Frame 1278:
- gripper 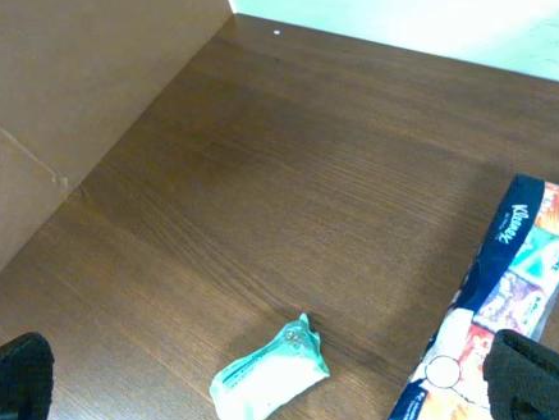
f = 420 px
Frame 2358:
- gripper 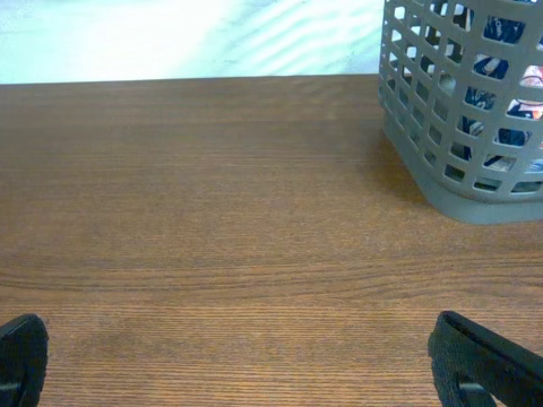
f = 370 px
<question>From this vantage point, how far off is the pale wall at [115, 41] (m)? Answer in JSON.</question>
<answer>{"value_m": 0.553}</answer>
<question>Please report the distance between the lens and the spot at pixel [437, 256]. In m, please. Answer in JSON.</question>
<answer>{"value_m": 0.312}</answer>
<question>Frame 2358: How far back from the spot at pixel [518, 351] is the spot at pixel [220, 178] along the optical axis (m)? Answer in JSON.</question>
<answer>{"value_m": 0.322}</answer>
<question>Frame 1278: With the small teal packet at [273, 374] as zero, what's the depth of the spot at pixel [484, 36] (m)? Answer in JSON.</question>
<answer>{"value_m": 0.147}</answer>
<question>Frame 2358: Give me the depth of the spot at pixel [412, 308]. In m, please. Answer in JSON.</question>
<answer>{"value_m": 0.275}</answer>
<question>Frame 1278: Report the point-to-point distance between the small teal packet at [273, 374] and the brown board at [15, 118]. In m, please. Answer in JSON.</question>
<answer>{"value_m": 0.423}</answer>
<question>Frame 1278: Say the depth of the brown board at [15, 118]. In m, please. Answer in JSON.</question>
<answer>{"value_m": 0.499}</answer>
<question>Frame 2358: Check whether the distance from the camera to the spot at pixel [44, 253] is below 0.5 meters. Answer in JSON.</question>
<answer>{"value": true}</answer>
